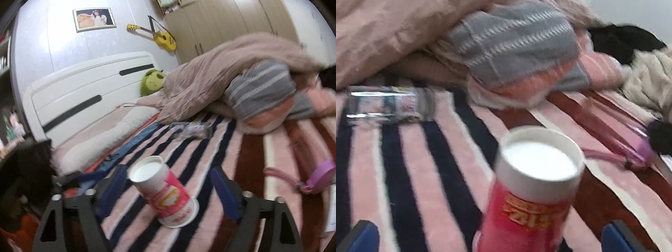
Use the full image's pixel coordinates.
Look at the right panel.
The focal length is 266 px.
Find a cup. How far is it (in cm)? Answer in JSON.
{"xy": [529, 210], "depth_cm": 16.3}
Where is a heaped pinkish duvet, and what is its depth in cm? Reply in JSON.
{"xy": [414, 7], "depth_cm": 47.7}
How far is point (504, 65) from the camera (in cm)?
47.3
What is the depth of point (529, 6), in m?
0.500
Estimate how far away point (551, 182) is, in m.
0.151
